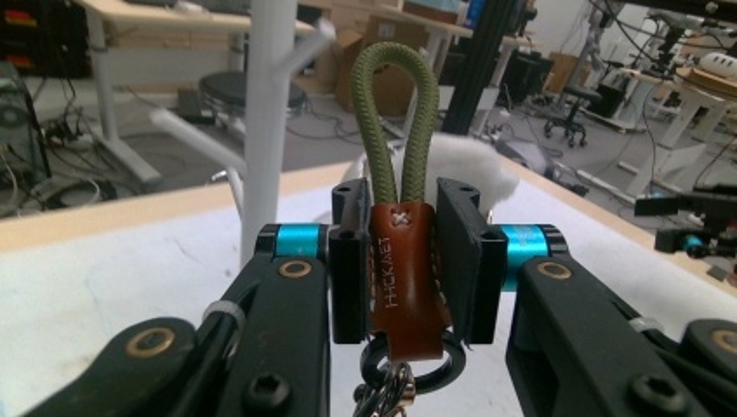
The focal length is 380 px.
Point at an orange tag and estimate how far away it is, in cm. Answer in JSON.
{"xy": [411, 317], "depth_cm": 8.9}
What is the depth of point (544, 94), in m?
4.008
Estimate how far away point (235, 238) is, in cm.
35.8
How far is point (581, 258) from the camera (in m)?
0.476
